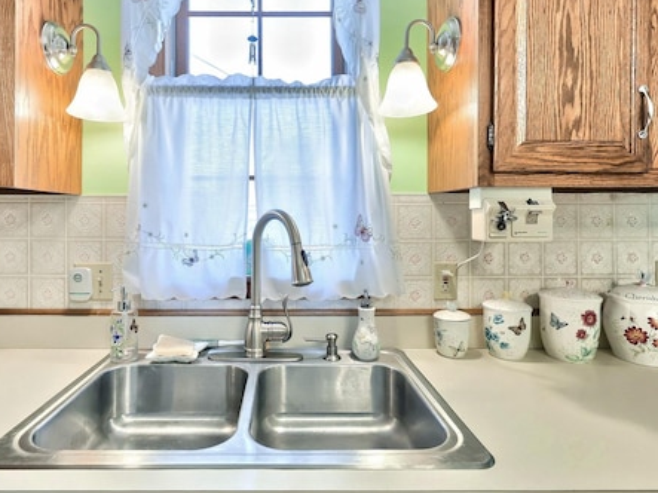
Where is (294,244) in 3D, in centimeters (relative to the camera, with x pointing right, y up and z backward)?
(-9, 1, -111)

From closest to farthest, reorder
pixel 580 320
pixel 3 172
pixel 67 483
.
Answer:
pixel 67 483 → pixel 3 172 → pixel 580 320

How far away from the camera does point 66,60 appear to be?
117 centimetres

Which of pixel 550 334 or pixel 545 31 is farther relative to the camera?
pixel 550 334

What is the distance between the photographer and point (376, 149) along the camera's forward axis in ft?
4.24

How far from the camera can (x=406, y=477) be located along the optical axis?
0.69m

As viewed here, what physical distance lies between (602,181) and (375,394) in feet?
2.52

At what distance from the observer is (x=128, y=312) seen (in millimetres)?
1208

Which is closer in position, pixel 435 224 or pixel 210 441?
pixel 210 441

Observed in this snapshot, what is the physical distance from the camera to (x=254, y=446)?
2.54 ft

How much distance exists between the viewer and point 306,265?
1.11m

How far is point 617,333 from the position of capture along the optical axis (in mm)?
1264

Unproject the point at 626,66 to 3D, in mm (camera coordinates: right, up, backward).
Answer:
(675, 413, -1022)

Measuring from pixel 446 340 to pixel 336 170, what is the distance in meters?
0.58

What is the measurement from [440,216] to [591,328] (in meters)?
0.50

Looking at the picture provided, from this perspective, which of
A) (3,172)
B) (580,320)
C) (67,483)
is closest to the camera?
(67,483)

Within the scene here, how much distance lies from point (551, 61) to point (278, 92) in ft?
2.34

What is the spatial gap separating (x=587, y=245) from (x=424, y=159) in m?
0.57

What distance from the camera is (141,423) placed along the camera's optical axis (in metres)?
1.18

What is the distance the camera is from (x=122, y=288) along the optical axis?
1218 mm

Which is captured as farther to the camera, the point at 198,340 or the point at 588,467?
the point at 198,340

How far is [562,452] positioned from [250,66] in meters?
1.26

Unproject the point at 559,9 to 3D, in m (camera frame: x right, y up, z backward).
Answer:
(0.52, 0.54, -1.00)
